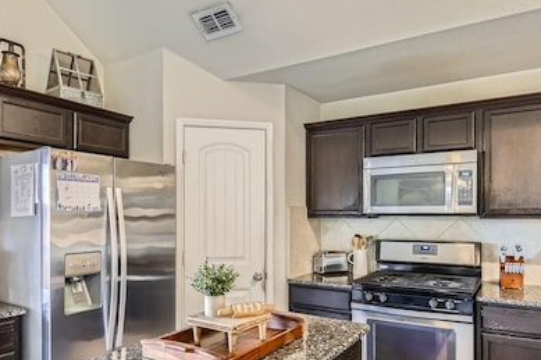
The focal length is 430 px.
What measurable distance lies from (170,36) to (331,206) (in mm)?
1838

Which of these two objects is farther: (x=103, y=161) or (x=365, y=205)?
(x=365, y=205)

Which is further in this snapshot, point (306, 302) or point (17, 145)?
point (306, 302)

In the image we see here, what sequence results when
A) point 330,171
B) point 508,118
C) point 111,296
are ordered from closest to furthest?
point 111,296, point 508,118, point 330,171

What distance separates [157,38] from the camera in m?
3.29

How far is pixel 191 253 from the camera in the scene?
3247 mm

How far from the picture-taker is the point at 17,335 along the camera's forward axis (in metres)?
2.36

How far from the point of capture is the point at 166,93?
130 inches

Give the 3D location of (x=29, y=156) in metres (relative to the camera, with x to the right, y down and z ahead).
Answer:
(-1.32, -0.12, 2.38)

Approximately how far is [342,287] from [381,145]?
117 cm

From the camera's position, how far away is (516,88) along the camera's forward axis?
10.9 ft

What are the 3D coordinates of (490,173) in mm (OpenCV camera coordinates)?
(1550, -40, 3102)

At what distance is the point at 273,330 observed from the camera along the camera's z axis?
1.78 meters

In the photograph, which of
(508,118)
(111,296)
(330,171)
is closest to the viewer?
(111,296)

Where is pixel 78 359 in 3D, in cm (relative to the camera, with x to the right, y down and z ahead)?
(-110, 103, 240)

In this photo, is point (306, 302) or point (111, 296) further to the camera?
point (306, 302)

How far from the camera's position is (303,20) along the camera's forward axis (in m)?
2.87

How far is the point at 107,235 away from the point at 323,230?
2.08m

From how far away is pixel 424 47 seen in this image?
290 centimetres

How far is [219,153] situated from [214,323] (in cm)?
203

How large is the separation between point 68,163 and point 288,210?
1.78 meters

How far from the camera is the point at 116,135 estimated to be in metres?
3.35

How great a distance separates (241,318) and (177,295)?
1751 millimetres
